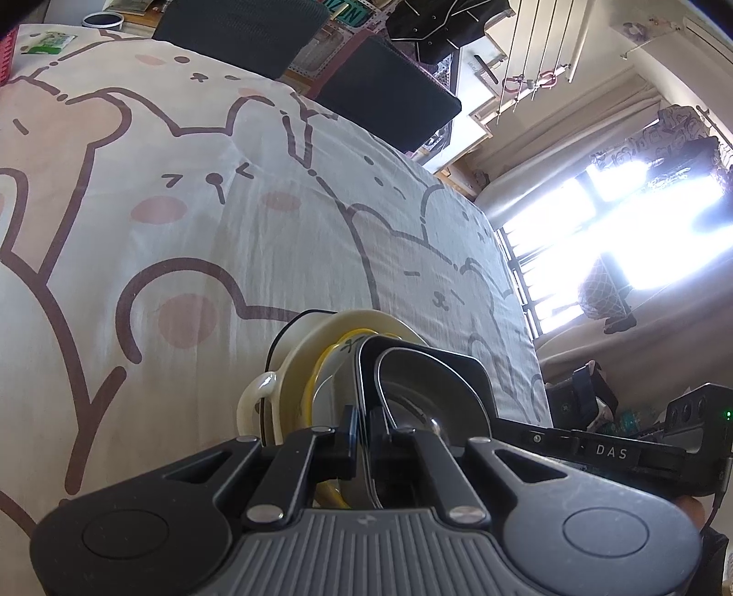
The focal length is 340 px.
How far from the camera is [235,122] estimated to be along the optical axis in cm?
34.0

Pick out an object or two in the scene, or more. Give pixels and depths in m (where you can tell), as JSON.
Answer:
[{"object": "bear-print tablecloth", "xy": [193, 220], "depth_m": 0.261}, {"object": "green packet", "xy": [48, 43]}, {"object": "bright window", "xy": [618, 237]}, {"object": "loop handle", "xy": [256, 394], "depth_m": 0.183}, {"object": "yellow-rimmed bowl", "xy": [320, 366], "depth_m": 0.217}]

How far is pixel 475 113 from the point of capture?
6.177 ft

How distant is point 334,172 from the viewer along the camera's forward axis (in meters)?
0.430

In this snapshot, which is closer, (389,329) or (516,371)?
(389,329)

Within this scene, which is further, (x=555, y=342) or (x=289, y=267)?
(x=555, y=342)

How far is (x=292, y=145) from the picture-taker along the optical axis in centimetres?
39.4

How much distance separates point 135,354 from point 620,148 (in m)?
2.346

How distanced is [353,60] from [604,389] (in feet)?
6.872

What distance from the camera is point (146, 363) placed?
199 millimetres

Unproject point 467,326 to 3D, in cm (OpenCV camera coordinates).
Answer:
(15.4, -1.3, 49.8)

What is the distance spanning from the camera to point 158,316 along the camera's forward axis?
0.216m

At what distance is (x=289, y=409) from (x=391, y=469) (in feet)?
0.369

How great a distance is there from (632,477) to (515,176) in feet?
9.520

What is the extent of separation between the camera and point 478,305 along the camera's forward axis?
1.806 ft

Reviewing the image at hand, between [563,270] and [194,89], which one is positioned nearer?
[194,89]

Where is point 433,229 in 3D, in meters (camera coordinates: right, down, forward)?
(0.115, -0.178, 0.552)

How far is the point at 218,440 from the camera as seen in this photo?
214mm
